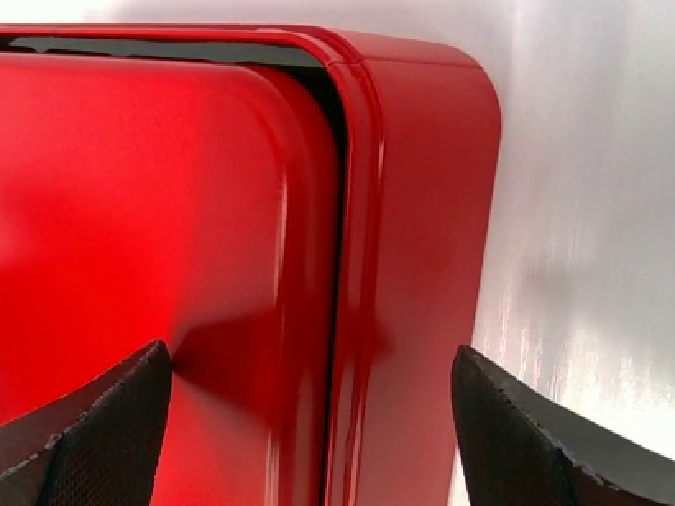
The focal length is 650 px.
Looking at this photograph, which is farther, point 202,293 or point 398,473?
point 398,473

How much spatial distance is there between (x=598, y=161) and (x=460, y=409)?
67 mm

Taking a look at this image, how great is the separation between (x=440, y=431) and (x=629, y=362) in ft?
0.169

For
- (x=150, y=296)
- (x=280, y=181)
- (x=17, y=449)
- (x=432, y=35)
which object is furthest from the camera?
(x=432, y=35)

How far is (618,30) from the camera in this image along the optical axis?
0.477ft

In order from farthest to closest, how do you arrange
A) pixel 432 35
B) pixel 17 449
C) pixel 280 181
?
pixel 432 35, pixel 280 181, pixel 17 449

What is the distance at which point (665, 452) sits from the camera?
0.154 meters

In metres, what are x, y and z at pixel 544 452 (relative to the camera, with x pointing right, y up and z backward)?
(0.028, -0.027, -0.087)

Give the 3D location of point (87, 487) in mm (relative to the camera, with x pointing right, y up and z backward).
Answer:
(-37, -35, -92)

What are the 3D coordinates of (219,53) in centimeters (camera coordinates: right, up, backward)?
(-2.7, 4.5, -14.6)

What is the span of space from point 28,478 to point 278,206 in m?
0.063

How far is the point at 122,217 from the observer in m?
0.153

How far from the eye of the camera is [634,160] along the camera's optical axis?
14.8 centimetres

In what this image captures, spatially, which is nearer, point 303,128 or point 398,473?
point 303,128

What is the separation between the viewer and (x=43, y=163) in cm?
17.2

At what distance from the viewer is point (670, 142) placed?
14.2 centimetres

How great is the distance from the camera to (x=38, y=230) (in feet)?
0.598

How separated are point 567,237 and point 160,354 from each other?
3.97 inches

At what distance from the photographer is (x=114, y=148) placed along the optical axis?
0.149 m

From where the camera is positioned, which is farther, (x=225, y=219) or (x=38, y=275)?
(x=38, y=275)

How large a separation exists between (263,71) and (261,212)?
1.10 inches

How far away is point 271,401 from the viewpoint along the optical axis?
0.130 m

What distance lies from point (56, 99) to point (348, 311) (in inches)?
3.71
